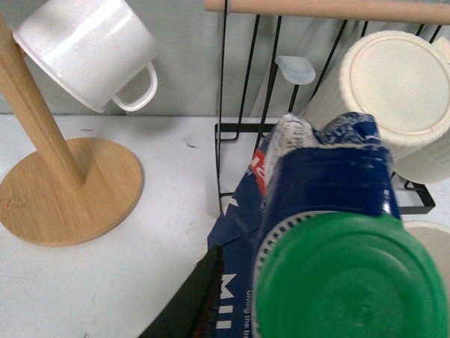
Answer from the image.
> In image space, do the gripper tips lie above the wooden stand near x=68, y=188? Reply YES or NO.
NO.
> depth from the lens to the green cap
5 centimetres.
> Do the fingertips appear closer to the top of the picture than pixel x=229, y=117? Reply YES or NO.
NO.
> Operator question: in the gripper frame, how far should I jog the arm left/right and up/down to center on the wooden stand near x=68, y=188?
Left: 16 centimetres; down: 7 centimetres.
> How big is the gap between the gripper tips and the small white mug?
17 centimetres.
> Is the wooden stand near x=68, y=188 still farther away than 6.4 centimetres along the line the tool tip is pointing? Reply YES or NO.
YES.
